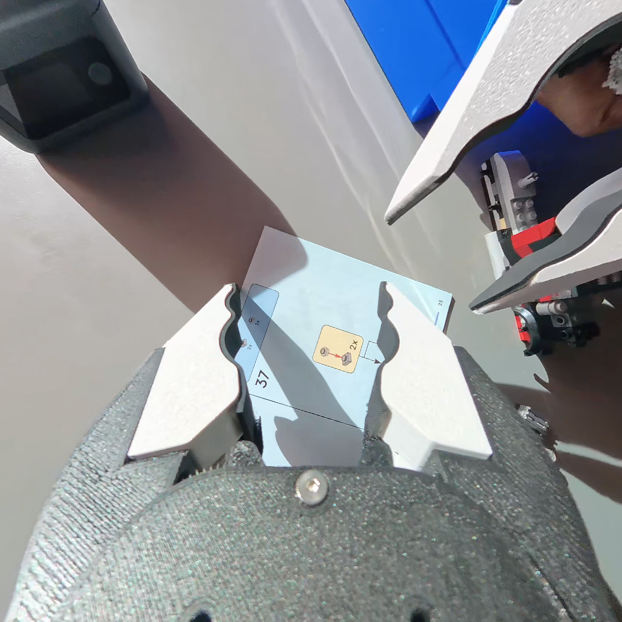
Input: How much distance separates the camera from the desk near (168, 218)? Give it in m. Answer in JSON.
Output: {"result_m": 0.151}
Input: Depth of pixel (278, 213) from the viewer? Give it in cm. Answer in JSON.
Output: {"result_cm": 15.9}
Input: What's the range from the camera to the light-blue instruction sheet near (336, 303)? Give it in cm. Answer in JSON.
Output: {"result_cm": 15.8}
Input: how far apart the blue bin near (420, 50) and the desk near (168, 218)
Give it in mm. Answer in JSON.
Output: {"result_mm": 169}
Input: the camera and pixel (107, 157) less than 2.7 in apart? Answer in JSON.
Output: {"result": false}
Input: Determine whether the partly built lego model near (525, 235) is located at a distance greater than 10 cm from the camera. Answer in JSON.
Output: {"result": true}
